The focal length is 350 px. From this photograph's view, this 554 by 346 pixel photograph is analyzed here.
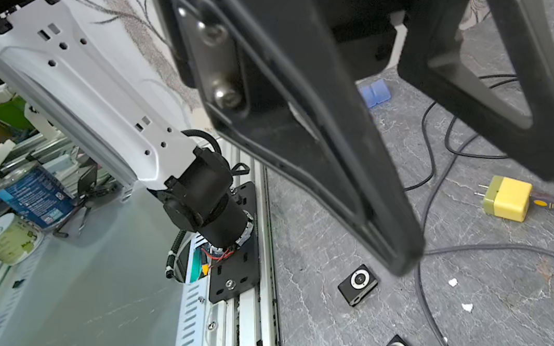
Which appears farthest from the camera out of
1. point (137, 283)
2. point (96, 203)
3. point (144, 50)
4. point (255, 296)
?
point (96, 203)

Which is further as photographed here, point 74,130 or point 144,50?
point 144,50

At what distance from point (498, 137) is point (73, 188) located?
99.6cm

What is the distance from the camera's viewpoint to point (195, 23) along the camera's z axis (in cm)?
9.0

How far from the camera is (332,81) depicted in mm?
66

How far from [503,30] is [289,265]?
1.428ft

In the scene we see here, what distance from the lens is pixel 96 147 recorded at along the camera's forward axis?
44.1 centimetres

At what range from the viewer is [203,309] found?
51.2cm

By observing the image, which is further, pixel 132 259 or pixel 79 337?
pixel 132 259

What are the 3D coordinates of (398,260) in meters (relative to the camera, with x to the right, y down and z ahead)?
(0.024, 0.016, 0.066)

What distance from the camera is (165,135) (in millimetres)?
452

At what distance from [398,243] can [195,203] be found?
16.89 inches

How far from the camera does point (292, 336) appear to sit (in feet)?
1.36

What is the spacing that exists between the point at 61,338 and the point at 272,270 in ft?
1.15

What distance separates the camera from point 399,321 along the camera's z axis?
35.3 cm

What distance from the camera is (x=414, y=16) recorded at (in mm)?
115

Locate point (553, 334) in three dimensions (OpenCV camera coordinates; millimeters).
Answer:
(245, 137, 264)

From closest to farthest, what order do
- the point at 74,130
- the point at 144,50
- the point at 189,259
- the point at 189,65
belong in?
the point at 189,65 < the point at 74,130 < the point at 189,259 < the point at 144,50

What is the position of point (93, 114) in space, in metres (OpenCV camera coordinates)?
(-0.173, -0.054, 0.410)

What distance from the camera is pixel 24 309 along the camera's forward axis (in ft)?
2.43

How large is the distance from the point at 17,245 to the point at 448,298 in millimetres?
860

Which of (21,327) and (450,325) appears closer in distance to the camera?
(450,325)

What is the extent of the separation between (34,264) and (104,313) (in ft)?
0.99
